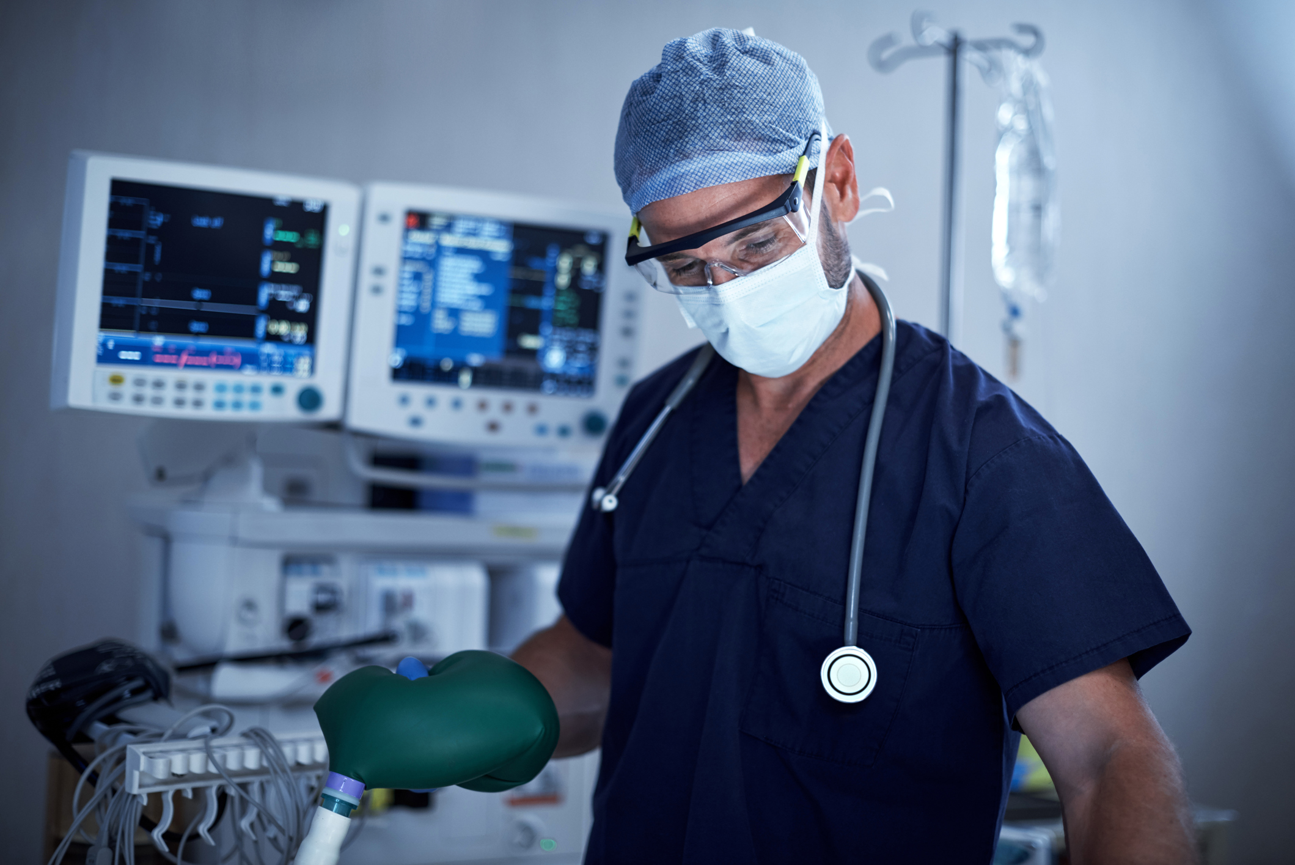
What is the depth value of the short sleeve at [1056, 574]?
Options: 61.7 cm | 104.1 cm | 36.6 cm
-> 104.1 cm
How far off is the stethoscope at [847, 658] from whoever took this picture?
Options: 227.9 cm | 482.8 cm | 107.6 cm
-> 107.6 cm
Tell which is farther away: the green breathing bag at [439, 724] or the white face mask at [774, 307].
Options: the green breathing bag | the white face mask
-> the white face mask
The stethoscope tubing at [871, 457] — depth?
Options: 113.6 cm | 79.9 cm
-> 113.6 cm
Please report the distance between the lens and the spot at pixel [358, 398].
Options: 171.6 cm | 82.4 cm
-> 171.6 cm
what depth is the spot at pixel [796, 674] at
Options: 510.9 cm | 53.8 cm | 113.9 cm | 241.2 cm
-> 113.9 cm
Depth reading at the spot at pixel [902, 405]?
Options: 119.1 cm | 291.4 cm | 186.3 cm
-> 119.1 cm
depth of the spot at pixel [450, 258]
Options: 55.0 cm | 118.9 cm | 80.9 cm | 174.8 cm
-> 174.8 cm
